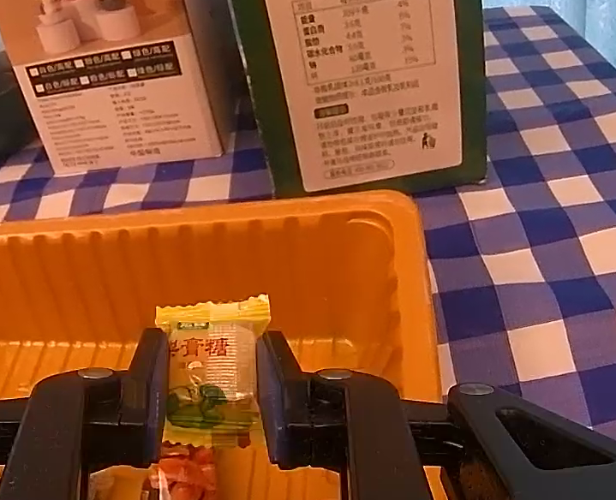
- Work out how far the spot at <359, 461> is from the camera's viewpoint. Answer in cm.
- 7.5 centimeters
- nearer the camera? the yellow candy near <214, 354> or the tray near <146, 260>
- the yellow candy
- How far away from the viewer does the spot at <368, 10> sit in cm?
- 30.4 centimeters
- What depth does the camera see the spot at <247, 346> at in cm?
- 13.8 centimeters
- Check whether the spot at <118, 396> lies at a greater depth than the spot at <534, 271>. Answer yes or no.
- no
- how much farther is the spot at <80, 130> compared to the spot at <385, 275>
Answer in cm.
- 17.1 centimeters
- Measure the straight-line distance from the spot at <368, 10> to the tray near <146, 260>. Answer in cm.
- 16.4 centimeters
